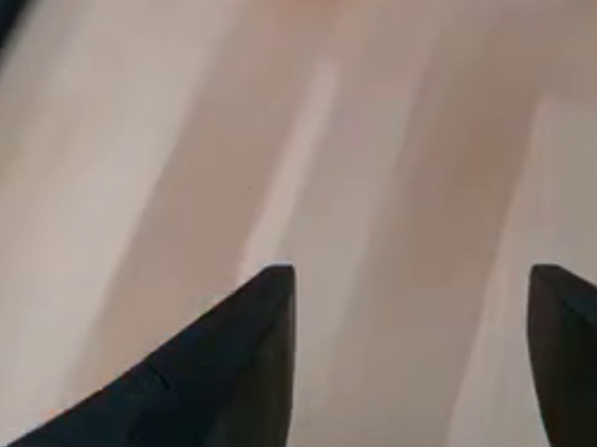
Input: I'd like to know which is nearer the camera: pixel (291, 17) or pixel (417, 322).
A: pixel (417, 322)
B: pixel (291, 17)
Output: A
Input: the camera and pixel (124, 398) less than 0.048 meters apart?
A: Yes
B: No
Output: B
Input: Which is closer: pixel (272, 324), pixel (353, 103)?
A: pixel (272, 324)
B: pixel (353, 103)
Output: A
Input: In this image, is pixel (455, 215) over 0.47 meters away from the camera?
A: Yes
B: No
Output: B
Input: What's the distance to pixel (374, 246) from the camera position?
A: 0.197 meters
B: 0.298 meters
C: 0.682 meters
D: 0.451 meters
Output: B
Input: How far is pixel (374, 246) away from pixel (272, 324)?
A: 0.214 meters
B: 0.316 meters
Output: A
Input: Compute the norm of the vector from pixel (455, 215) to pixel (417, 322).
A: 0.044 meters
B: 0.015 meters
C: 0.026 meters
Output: A
